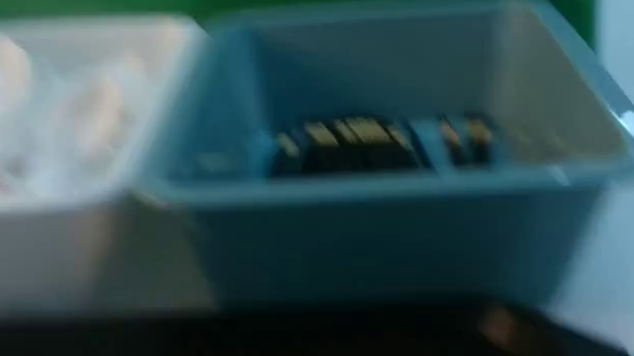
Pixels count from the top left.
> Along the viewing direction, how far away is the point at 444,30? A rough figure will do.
64 centimetres.
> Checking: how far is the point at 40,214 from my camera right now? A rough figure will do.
41 centimetres.
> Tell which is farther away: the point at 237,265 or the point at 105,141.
The point at 105,141.
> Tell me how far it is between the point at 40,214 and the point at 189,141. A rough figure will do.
10 centimetres.
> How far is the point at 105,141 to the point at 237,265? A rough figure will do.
12 centimetres.
